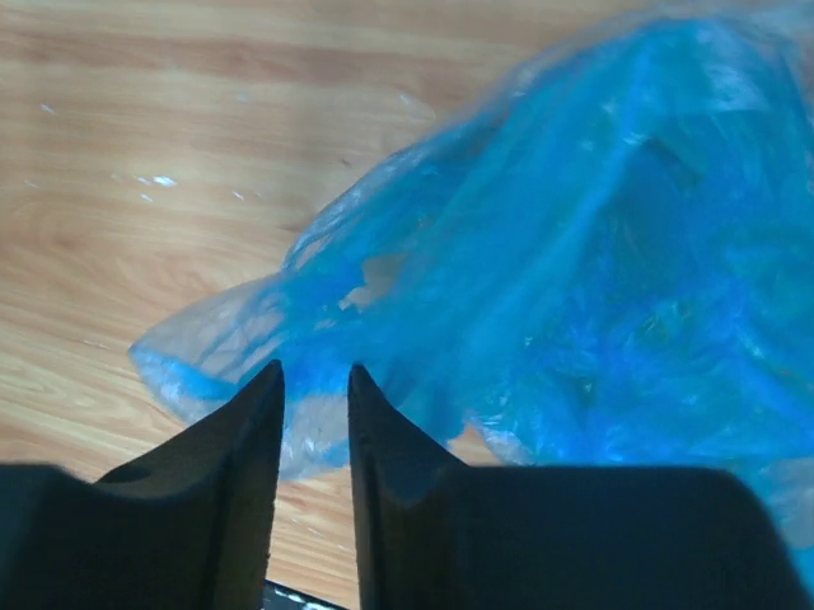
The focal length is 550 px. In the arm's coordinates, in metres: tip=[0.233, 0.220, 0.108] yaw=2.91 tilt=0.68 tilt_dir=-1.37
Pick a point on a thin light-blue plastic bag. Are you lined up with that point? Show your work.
Thin light-blue plastic bag: pixel (590, 273)
Spot straight below the gripper: (391, 297)
Offset right in the image ≈ 0.074 m
Offset up in the image ≈ 0.016 m
Image right, in the arm's axes = (cos(yaw), sin(yaw)) = (cos(2.91), sin(2.91)) = (-0.973, 0.230)
Image up, in the arm's axes = (-sin(yaw), cos(yaw)) = (-0.230, -0.973)
Move = offset right * image right + offset up * image up = 0.074 * (-0.973, 0.230) + 0.016 * (-0.230, -0.973) = (-0.076, 0.001) m
New position = tip + move = (0.233, 0.220) + (-0.076, 0.001) = (0.157, 0.221) m
Distance to move = sqrt((-0.076)^2 + 0.001^2) = 0.076 m
Lined up (within 0.02 m)? 0.076 >= 0.02, so no
